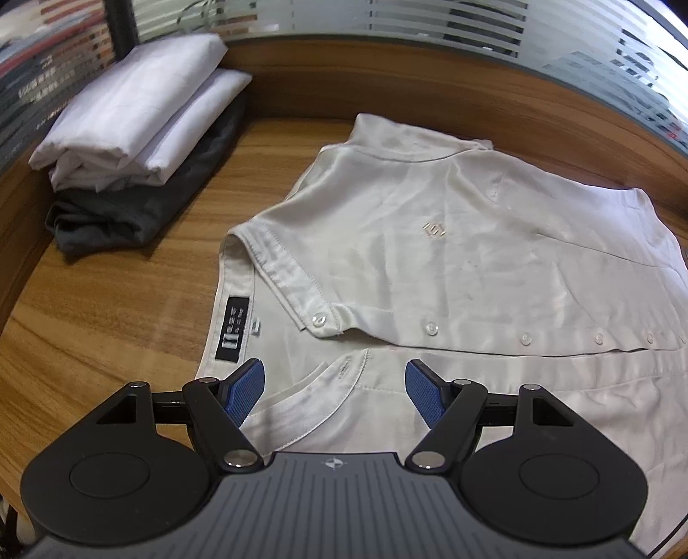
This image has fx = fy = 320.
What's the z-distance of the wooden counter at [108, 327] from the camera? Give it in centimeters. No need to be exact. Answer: 25 centimeters
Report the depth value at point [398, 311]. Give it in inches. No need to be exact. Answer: 10 inches
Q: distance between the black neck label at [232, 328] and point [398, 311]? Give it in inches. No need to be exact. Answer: 5 inches
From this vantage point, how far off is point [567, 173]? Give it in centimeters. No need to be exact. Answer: 40 centimeters
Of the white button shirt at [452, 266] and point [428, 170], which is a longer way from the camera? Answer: point [428, 170]
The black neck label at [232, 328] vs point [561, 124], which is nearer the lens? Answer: the black neck label at [232, 328]
